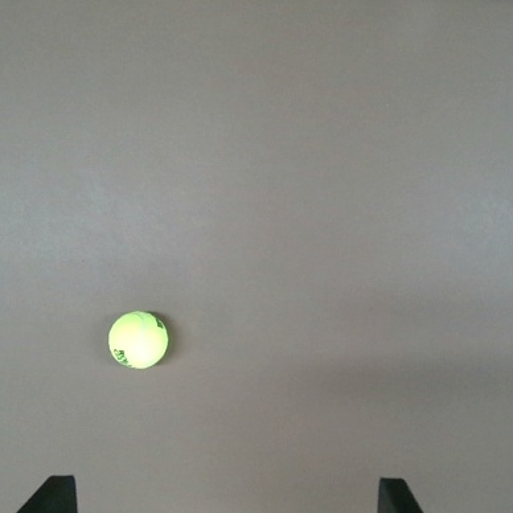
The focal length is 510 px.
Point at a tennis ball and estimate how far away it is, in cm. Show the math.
Position in the image: (139, 340)
Endpoints: (109, 339), (167, 339)
Span in the image = 167 - 109 = 58 px
Actual span ≈ 6.7 cm
Distance = focal length · actual span / span in the image = 510 · 6.7 / 58 = 58.9 cm
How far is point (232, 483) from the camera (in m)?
0.670
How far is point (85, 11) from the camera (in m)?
0.602
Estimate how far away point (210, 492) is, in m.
0.671
